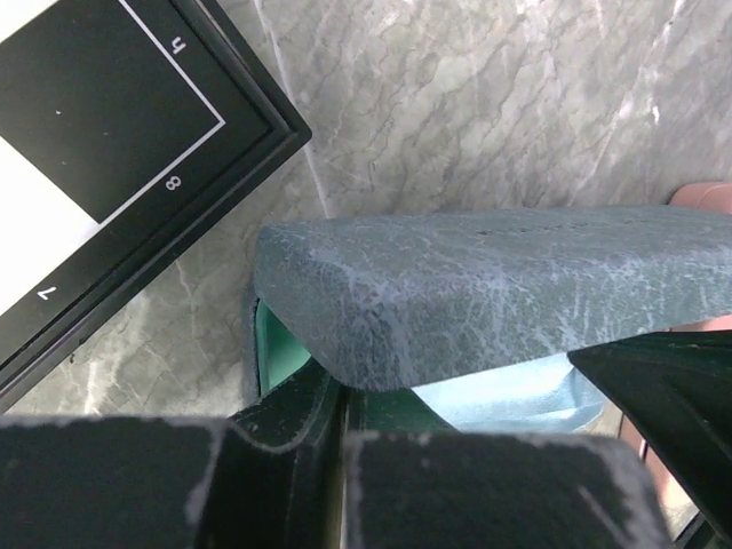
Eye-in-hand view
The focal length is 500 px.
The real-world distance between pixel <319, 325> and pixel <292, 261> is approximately 0.019 metres.
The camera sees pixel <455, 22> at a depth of 0.155 metres.
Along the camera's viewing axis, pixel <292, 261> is 0.098 metres out.
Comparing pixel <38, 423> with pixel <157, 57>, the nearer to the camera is pixel <38, 423>.
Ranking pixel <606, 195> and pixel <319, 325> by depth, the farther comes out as pixel <606, 195>.
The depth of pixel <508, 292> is 0.081 metres.
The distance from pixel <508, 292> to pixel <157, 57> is 0.086 metres.
